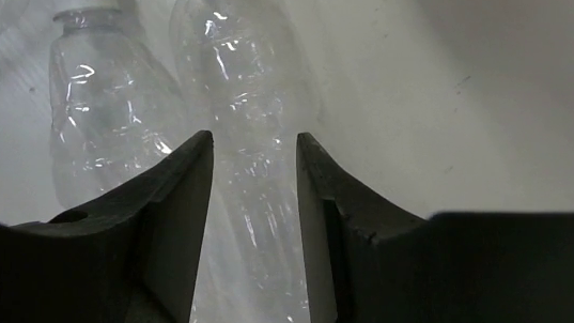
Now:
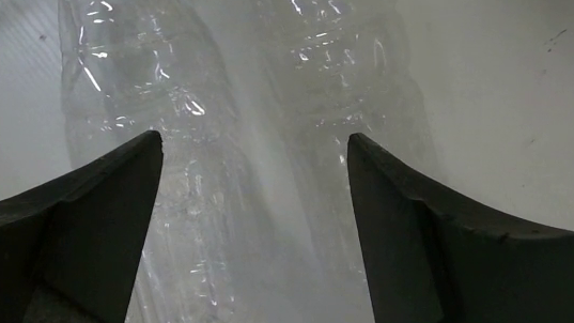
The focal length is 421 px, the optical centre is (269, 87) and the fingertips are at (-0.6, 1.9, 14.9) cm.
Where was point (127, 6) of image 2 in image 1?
[106, 65]
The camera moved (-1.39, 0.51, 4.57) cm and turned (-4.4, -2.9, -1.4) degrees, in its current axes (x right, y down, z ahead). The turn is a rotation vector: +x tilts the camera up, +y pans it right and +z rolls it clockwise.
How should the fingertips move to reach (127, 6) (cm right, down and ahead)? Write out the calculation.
In image 1: (106, 65)
Lens distortion: small
With the camera's turn undone = (106, 65) rotated by (4.4, 2.9, 1.4) degrees = (130, 29)
Parallax in y = 29 - 6 = 23 px
Pixels from centre = 29 - 87 = -58 px
Depth = (focal length * move down - pixels from centre * move ahead) / parallax = (421 * 0.51 - (-58) * 4.57) / 23 = (214.71 - (-265.06)) / 23 = 479.77 / 23 = 20.9 cm
Right of the camera = (x - centre x) * depth / focal length = (127 - 269) * 20.9 / 421 = -7.0 cm
Down from the camera = (y - centre y) * depth / focal length = (6 - 87) * 20.9 / 421 = -4.0 cm
From the fingertips = (right, down, depth) - fingertips = (-7.0, -4.0, 20.9) - (-0.6, 1.9, 14.9) = (-6.4, -5.9, 6.0) cm
Between the fingers? no
